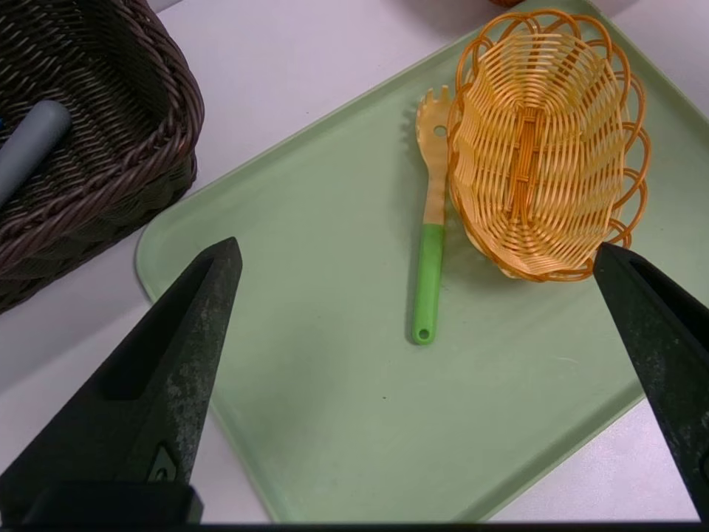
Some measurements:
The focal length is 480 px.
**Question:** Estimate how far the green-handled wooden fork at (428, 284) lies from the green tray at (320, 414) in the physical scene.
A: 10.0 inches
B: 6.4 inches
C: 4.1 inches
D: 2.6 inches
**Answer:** C

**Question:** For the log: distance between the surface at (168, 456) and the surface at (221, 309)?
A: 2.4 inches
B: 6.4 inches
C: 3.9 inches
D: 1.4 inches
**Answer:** D

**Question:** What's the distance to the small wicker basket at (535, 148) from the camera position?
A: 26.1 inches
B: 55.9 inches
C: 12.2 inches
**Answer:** C

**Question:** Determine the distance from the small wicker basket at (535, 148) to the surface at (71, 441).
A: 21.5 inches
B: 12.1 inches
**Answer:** B

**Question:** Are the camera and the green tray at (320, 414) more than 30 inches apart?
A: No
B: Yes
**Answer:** A

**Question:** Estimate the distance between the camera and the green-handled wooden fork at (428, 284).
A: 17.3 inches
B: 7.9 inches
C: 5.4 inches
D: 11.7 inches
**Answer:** D

